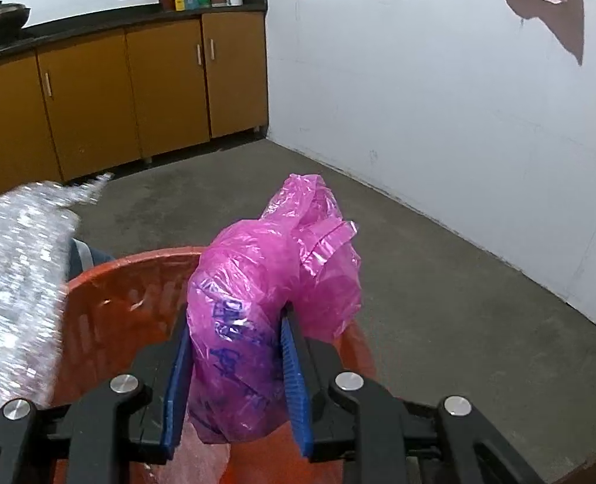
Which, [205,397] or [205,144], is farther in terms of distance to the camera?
[205,144]

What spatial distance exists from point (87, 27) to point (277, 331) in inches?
63.28

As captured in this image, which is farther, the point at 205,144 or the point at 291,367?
the point at 205,144

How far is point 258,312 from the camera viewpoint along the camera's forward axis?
0.323ft

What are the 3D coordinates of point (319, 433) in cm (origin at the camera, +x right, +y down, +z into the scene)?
(0.6, 3.8, 6.6)

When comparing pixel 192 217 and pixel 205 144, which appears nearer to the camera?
pixel 192 217

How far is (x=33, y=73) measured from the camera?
3.489 ft

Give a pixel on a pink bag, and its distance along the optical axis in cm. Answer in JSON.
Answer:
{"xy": [268, 305], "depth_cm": 10.2}

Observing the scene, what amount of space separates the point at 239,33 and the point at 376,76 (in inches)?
30.29

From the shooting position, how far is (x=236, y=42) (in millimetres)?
1585

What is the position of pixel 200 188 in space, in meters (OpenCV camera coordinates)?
(-0.416, -0.232, 1.502)

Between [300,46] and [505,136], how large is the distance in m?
1.015

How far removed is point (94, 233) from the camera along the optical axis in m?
1.192

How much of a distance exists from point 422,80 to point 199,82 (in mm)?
1041

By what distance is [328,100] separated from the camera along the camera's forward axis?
60.01 inches

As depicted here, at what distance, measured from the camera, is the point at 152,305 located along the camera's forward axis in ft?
1.099

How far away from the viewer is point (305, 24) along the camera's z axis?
56.19 inches

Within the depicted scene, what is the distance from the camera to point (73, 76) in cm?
118.9
